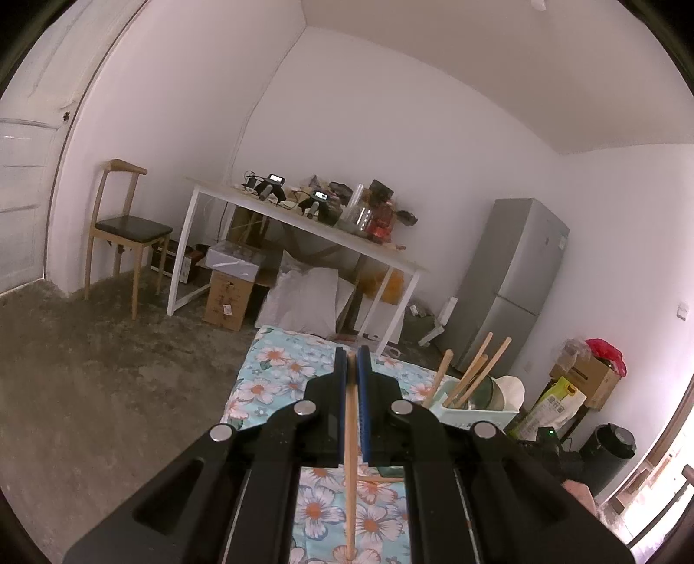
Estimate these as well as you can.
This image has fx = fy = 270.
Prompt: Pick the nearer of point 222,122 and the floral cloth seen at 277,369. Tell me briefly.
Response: Should be the floral cloth seen at 277,369.

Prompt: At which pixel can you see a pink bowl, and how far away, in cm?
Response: I can't tell, because I don't see any pink bowl.

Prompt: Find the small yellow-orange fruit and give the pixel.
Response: I can't tell, because I don't see any small yellow-orange fruit.

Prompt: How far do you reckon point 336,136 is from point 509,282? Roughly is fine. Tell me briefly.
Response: Approximately 196 cm.

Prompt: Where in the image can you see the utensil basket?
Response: 472,414

